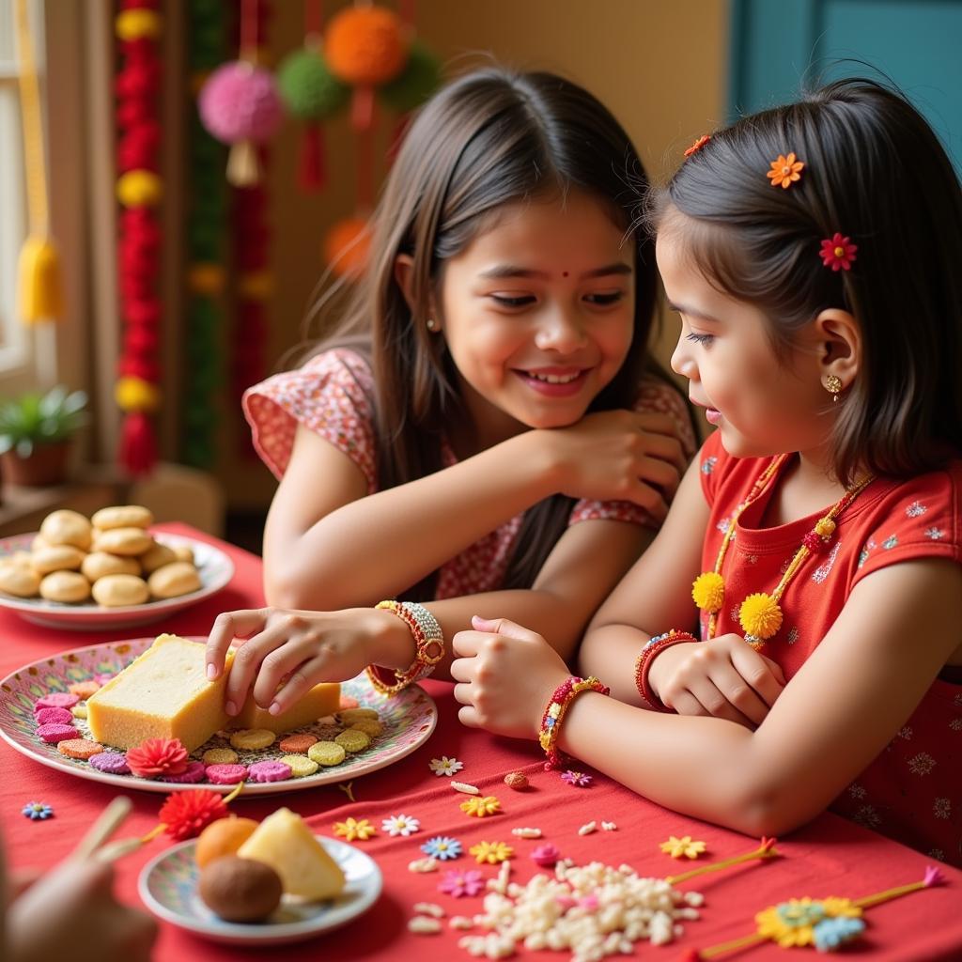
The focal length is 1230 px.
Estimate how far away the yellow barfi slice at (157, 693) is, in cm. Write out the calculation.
Endpoints: (87, 701), (224, 700)
Real size ≈ 11.3 cm
Size in the image = sqrt((224 - 87)^2 + (701 - 700)^2) = 137 px
Distance from the camera = focal length * real size / size in the image = 1230 * 11.3 / 137 = 101.5 cm
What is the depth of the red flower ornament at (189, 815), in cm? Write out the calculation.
Endpoints: (159, 813), (227, 813)
Real size ≈ 4.9 cm
Size in the image = 227 - 159 = 68 px
Distance from the camera = focal length * real size / size in the image = 1230 * 4.9 / 68 = 88.6 cm
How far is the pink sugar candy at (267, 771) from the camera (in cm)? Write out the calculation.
Endpoints: (248, 774), (291, 768)
Real size ≈ 3.3 cm
Size in the image = sqrt((291 - 248)^2 + (774 - 768)^2) = 43 px
Distance from the camera = focal length * real size / size in the image = 1230 * 3.3 / 43 = 94.4 cm
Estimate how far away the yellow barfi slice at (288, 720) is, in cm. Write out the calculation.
Endpoints: (230, 725), (340, 701)
Real size ≈ 9.7 cm
Size in the image = sqrt((340 - 230)^2 + (725 - 701)^2) = 113 px
Distance from the camera = focal length * real size / size in the image = 1230 * 9.7 / 113 = 105.6 cm
